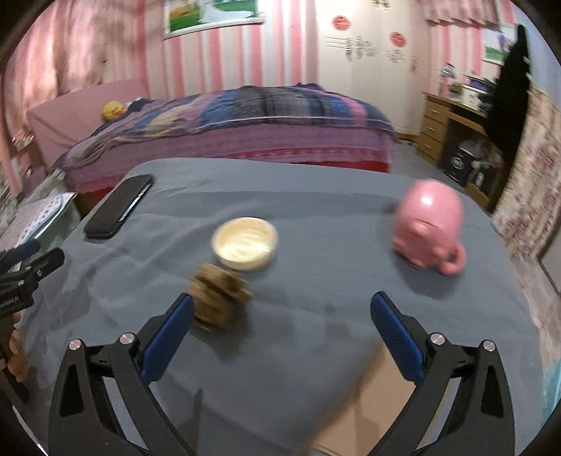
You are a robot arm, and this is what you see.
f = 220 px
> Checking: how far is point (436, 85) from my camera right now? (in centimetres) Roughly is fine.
175 centimetres.
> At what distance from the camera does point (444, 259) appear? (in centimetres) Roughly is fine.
16 centimetres.
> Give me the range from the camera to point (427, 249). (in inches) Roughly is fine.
7 inches.
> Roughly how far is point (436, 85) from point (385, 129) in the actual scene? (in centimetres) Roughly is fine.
210 centimetres.
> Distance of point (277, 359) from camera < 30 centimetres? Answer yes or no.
Yes.
